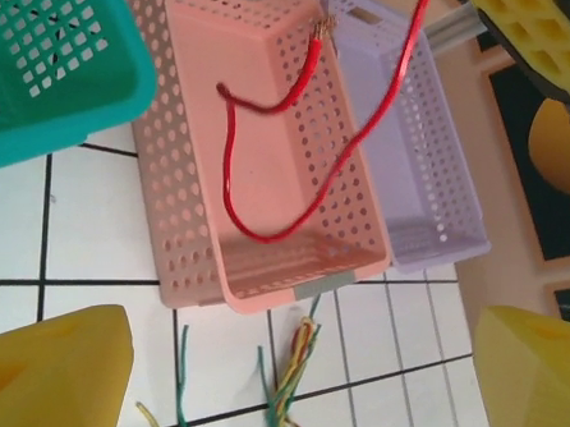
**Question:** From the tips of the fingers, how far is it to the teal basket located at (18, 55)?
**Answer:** about 0.320 metres

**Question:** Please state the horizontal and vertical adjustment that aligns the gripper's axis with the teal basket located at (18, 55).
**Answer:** 0.188 metres to the left, 0.024 metres down

